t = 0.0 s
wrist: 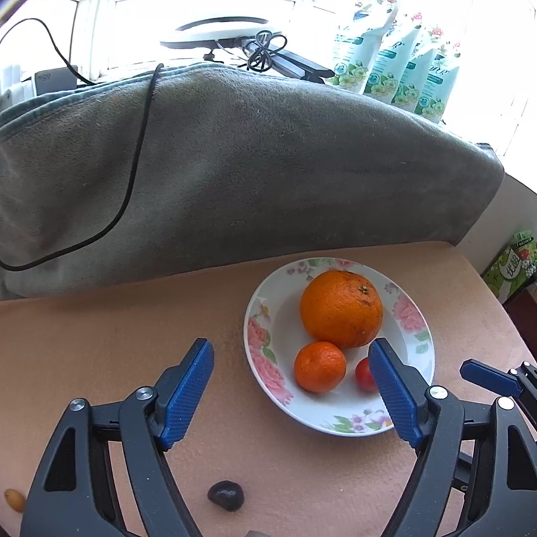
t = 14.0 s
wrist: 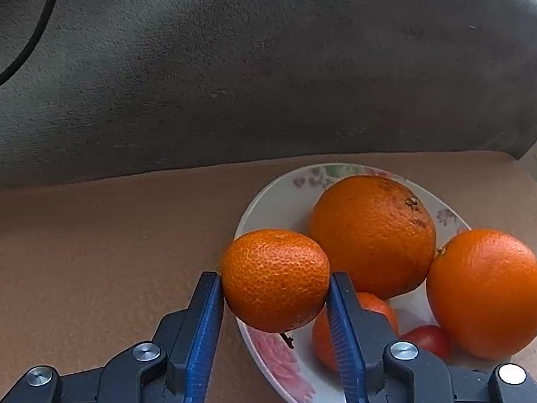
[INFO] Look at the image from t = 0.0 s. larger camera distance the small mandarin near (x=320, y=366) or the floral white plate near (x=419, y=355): the floral white plate
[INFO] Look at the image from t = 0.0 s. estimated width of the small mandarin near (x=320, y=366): 4.1cm
